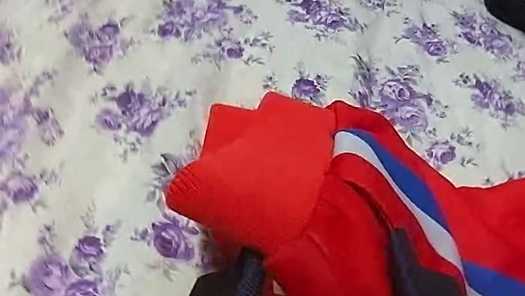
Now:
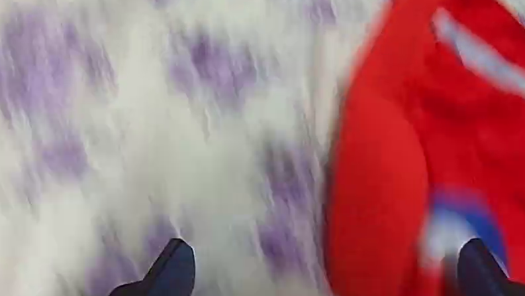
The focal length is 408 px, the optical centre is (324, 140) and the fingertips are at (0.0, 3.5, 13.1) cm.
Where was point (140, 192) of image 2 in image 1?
[74, 211]
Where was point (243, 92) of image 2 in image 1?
[158, 124]
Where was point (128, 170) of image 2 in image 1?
[66, 195]
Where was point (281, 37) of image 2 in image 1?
[193, 78]
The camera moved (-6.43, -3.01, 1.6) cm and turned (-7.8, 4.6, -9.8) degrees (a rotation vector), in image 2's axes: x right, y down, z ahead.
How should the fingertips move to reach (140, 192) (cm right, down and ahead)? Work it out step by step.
In image 1: (74, 211)
Lens distortion: too large to triangulate
Estimated depth ≈ 13.9 cm
Right of the camera ≈ -6.8 cm
Down from the camera ≈ 1.9 cm
Offset = (right, down, depth) - fingertips = (-6.8, 1.9, 13.9) - (0.0, 3.5, 13.1) = (-6.8, -1.6, 0.8) cm
If I closed now, would that point be between the fingertips? no
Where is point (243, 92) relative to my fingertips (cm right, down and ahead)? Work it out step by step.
In image 1: (158, 124)
Lens distortion: too large to triangulate
Estimated depth ≈ 17.7 cm
Right of the camera = (x - centre x) * depth / focal length = (243 - 324) * 17.7 / 408 = -3.5 cm
Down from the camera = (y - centre y) * depth / focal length = (92 - 140) * 17.7 / 408 = -2.1 cm
Offset = (right, down, depth) - fingertips = (-3.5, -2.1, 17.7) - (0.0, 3.5, 13.1) = (-3.5, -5.6, 4.6) cm
If I closed now, would that point be between the fingertips? no
